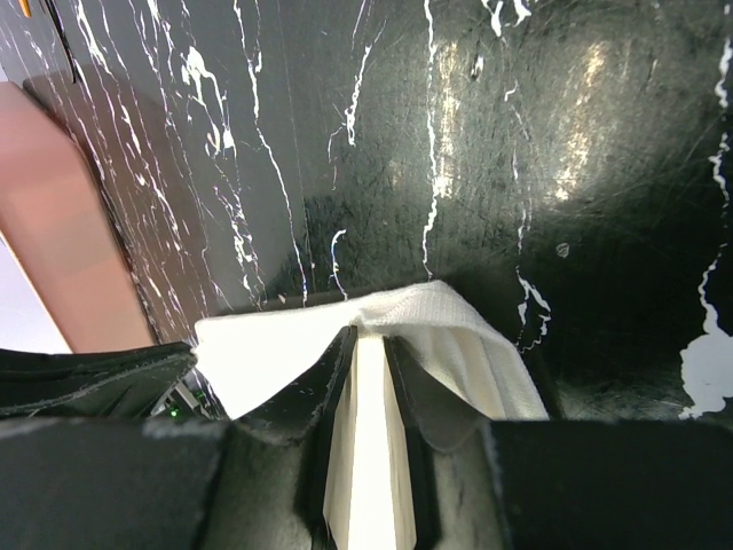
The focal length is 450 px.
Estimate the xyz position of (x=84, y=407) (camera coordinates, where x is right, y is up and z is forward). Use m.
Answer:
(-0.168, -0.075, 0.260)

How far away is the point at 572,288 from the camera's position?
9.5 centimetres

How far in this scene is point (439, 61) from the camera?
0.311 feet

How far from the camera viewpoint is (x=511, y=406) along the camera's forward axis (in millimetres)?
121

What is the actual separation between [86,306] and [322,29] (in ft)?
1.481

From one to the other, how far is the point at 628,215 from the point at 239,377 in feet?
0.809

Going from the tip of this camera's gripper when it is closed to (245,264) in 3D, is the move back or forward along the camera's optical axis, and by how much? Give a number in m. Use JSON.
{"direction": "forward", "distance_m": 0.077}

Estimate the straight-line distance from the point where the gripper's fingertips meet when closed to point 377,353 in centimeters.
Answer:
0.8

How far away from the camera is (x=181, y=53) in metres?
0.180

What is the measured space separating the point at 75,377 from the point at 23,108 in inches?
12.97

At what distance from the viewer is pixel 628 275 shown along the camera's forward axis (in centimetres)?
8.5

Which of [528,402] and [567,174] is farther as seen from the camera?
[528,402]

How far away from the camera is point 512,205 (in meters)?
0.097

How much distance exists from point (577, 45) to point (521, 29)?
0.011 m

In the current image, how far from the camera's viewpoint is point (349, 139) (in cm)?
12.7

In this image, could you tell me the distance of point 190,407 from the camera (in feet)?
1.941

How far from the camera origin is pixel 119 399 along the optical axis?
27.4 cm

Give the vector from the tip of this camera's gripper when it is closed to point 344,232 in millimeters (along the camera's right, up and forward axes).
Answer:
(-7, 35, 0)

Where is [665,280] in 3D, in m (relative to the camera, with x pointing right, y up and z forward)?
(0.053, 0.000, 0.080)

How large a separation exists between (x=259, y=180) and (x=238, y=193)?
23 mm

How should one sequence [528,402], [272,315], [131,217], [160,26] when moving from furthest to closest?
[131,217] → [272,315] → [160,26] → [528,402]

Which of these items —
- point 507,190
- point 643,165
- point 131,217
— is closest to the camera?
point 643,165

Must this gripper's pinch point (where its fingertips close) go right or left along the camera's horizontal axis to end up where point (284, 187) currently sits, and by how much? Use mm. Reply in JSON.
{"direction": "left", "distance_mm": 30}

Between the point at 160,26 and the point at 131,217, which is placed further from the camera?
the point at 131,217

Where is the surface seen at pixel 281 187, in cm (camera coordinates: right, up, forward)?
(-3.3, 3.4, 16.7)

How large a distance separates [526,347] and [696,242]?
0.155 ft

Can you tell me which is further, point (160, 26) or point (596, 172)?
point (160, 26)
